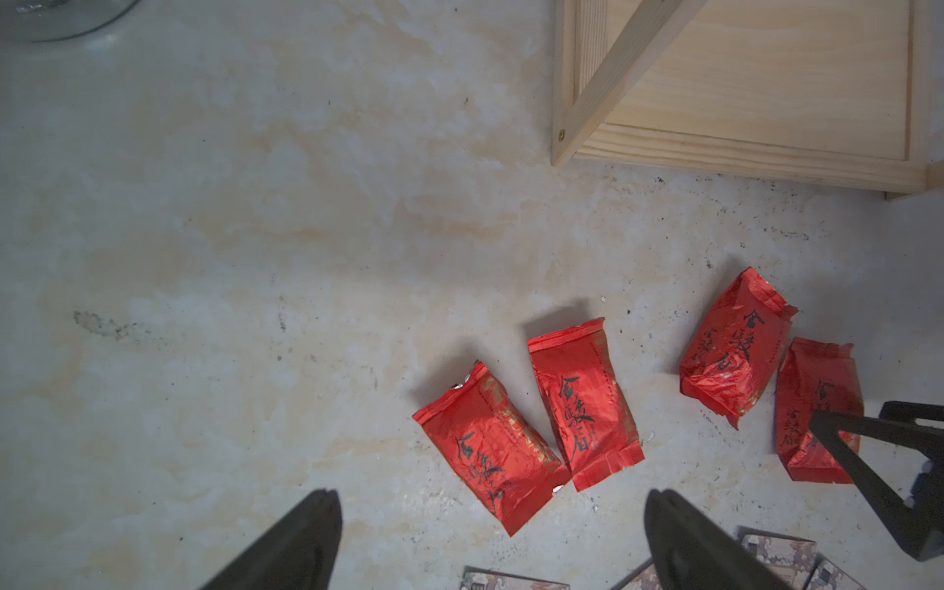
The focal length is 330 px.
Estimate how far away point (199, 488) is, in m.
0.198
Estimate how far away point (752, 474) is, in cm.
26.0
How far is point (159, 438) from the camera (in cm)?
19.4
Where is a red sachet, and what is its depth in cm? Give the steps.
Position in the image: (581, 394)
Endpoints: (564, 329), (608, 476)
Size in pixels = √((608 − 564)² + (476 − 329)²) = 153 px
Real size ≈ 9.8 cm
Depth = focal length × real size ÷ size in pixels = 330 × 9.8 ÷ 153 = 21.1 cm
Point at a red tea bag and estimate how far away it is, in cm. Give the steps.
Position in the image: (729, 363)
Endpoints: (704, 404), (772, 288)
Size in pixels = √((772 − 704)² + (404 − 288)²) = 134 px
Real size ≈ 9.2 cm
Depth = focal length × real size ÷ size in pixels = 330 × 9.2 ÷ 134 = 22.7 cm
